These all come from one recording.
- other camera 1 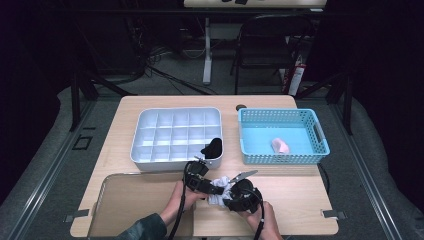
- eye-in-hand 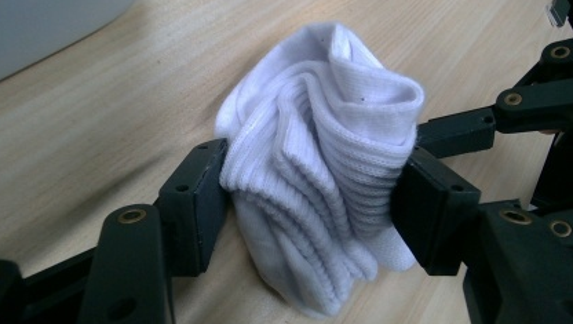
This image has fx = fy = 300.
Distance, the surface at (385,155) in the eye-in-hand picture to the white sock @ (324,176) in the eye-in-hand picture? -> 2 cm
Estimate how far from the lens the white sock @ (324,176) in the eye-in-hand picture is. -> 9 cm
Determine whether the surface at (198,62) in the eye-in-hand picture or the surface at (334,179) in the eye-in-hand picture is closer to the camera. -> the surface at (334,179) in the eye-in-hand picture
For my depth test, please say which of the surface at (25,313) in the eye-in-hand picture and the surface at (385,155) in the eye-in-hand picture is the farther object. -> the surface at (385,155) in the eye-in-hand picture
